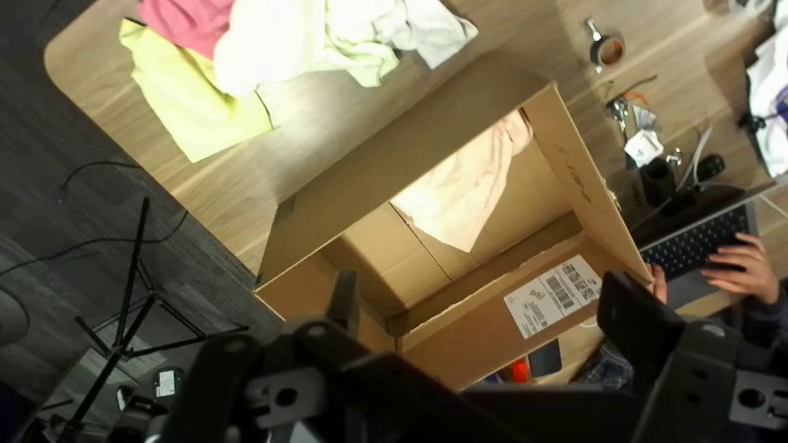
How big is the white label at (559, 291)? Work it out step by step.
Physical size ≈ 15.4 cm
Endpoints: (513, 318), (594, 272)
Size in the image = sqrt((594 - 513)^2 + (318 - 272)^2) = 93 px
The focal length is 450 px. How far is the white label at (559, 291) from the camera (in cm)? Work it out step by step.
Depth = focal length * physical size / size in the image = 450 * 15.4 / 93 = 74.5 cm
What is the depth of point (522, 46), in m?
0.754
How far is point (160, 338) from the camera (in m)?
1.923
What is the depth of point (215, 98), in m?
0.702
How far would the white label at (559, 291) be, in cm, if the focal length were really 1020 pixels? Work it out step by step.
Depth = focal length * physical size / size in the image = 1020 * 15.4 / 93 = 168.9 cm
